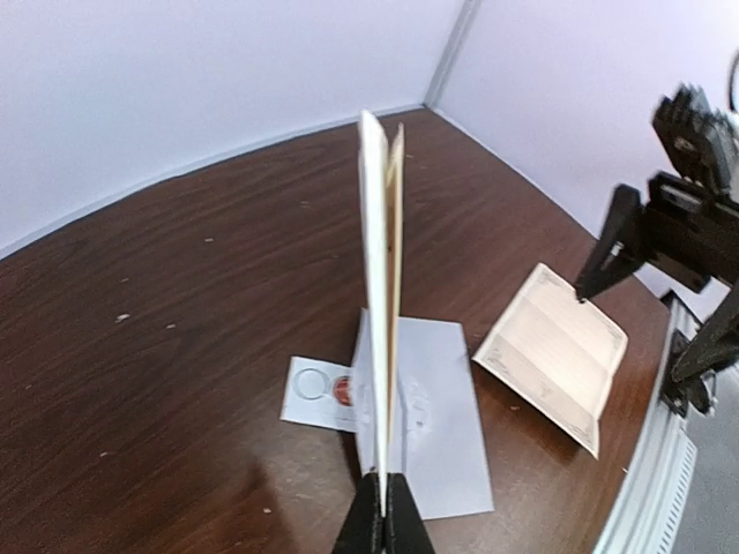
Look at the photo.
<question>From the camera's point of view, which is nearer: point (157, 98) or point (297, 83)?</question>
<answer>point (157, 98)</answer>
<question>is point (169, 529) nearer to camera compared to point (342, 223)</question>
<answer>Yes.</answer>
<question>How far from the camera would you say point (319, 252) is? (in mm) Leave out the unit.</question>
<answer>466</answer>
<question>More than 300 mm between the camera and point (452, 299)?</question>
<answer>Yes.</answer>
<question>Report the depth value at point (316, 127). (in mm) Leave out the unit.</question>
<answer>644</answer>
